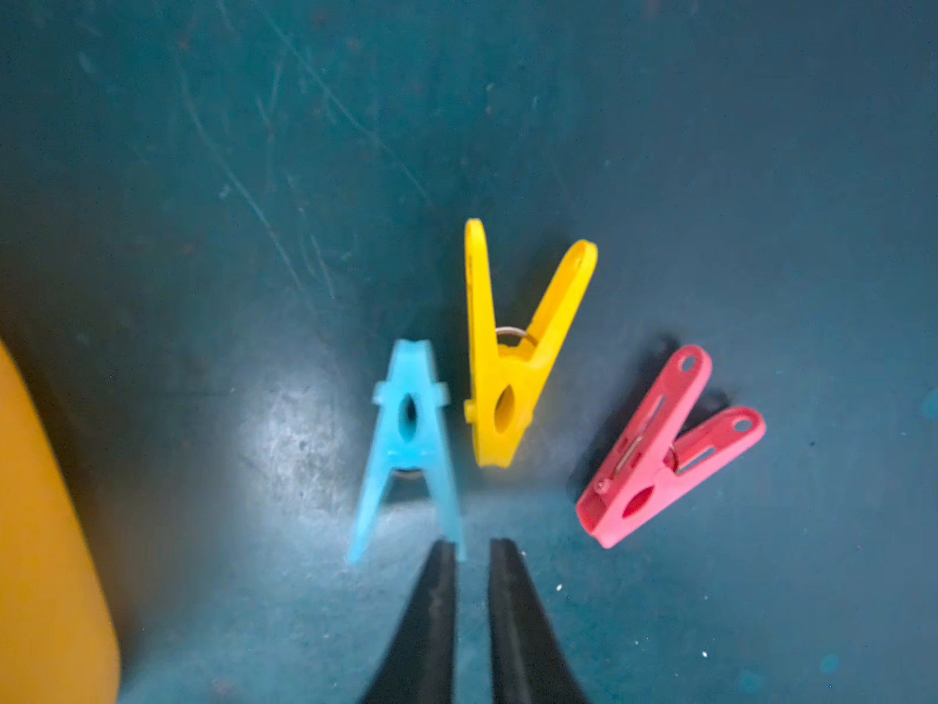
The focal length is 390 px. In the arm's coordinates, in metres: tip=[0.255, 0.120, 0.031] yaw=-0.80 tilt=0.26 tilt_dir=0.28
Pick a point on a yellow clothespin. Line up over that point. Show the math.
Yellow clothespin: at (509, 370)
Spot straight below the gripper: (462, 521)
Offset right in the picture ≈ 0.009 m
Offset up in the picture ≈ 0.045 m
Picture right, in the arm's axes = (cos(yaw), sin(yaw)) = (cos(-0.80), sin(-0.80)) = (0.697, -0.717)
Picture up, in the arm's axes = (-sin(yaw), cos(yaw)) = (0.717, 0.697)
Move = offset right · picture right + offset up · picture up = 0.009 · (0.697, -0.717) + 0.045 · (0.717, 0.697) = (0.039, 0.025) m
Goal = tip + move = (0.255, 0.120) + (0.039, 0.025) = (0.294, 0.145) m
Distance to move = √(0.039² + 0.025²) = 0.046 m
Lined up to begin with (within 0.02 m)? 0.046 ≥ 0.02, so no
